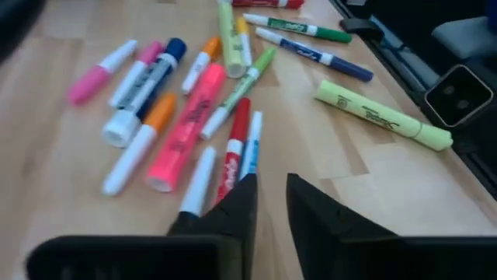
[request] Suppose the red marker near column 241, row 124 is to be moved into the blue-and-white marker near column 323, row 57's column of the photo. Is the needed shift toward the right?
[reply] yes
[request] If a cloth were dragged sideways across the view toward the left, which would be the final one it met, the blue-and-white marker near column 323, row 57 or the orange marker near column 159, row 116?
[reply] the orange marker
[request] If the items were listed from top to bottom as they appear in the image, would the blue-and-white marker near column 323, row 57 come after the red marker near column 241, row 124?
[reply] no
[request] To get the red marker near column 241, row 124 sliding away from the orange marker near column 159, row 116, which side of it do I hit, left or right, camera view?
[reply] left
[request] In 'the blue-and-white marker near column 323, row 57 is ___ the camera than the orange marker near column 159, row 116', which phrase, farther from or closer to, would make the sentence wrong?
[reply] closer to
